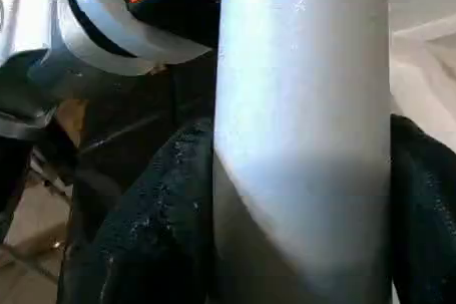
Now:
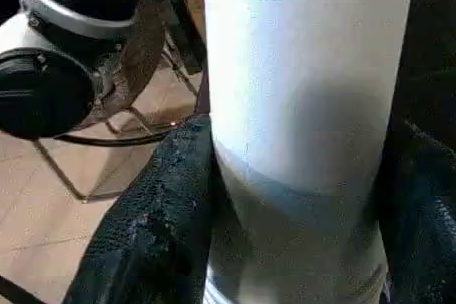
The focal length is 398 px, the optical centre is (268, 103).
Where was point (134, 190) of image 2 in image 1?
on the gripper
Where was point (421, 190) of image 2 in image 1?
on the gripper
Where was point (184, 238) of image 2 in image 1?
on the gripper
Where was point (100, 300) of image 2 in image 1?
on the gripper
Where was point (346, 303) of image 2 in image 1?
out of view
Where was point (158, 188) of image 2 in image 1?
on the gripper
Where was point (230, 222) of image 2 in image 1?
on the gripper
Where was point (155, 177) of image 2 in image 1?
on the gripper
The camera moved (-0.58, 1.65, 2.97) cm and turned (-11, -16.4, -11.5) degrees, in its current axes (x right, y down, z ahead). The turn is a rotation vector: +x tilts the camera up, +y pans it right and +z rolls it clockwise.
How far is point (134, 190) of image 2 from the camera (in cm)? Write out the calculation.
In image 1: it moves with the camera, so can't triangulate
Depth ≈ 7.4 cm
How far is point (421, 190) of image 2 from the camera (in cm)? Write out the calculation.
In image 1: it moves with the camera, so can't triangulate
Depth ≈ 7.7 cm
